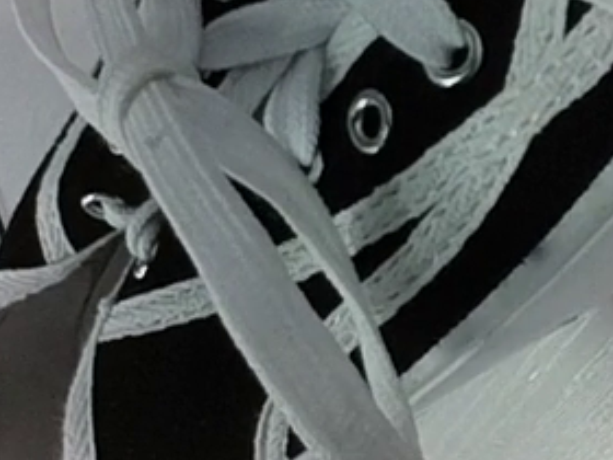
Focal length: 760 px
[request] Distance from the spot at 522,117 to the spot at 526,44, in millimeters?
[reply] That's roughly 8 mm.
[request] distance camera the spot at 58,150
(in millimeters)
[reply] 126 mm.
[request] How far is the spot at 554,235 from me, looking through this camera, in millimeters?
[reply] Depth: 89 mm.
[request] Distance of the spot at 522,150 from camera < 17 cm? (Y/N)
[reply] Y.
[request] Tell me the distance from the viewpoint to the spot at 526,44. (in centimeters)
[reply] Looks like 8.2 cm.
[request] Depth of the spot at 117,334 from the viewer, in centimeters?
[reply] Roughly 12.3 cm.
